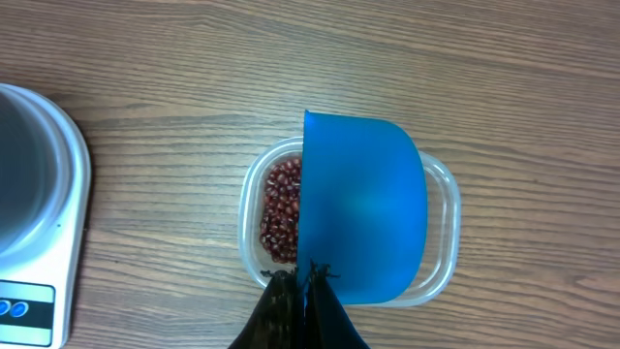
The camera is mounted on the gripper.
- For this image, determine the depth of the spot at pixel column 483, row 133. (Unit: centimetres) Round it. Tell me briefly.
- Maybe 31 centimeters.
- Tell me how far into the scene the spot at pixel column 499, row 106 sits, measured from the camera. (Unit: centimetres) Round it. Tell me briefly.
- Somewhere near 31 centimeters.
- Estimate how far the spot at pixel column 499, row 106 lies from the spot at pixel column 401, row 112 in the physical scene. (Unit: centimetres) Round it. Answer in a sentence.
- That's roughly 10 centimeters.
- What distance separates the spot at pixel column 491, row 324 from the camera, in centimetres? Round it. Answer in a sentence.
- It's about 30 centimeters away.
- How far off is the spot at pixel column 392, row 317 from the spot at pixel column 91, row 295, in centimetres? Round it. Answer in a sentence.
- It comes to 28 centimeters.
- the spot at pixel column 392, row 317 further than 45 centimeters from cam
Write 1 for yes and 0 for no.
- 0
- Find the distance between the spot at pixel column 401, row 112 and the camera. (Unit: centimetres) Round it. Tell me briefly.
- Roughly 30 centimeters.
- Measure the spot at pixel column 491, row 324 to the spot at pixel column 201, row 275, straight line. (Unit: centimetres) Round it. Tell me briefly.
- About 28 centimeters, straight-line.
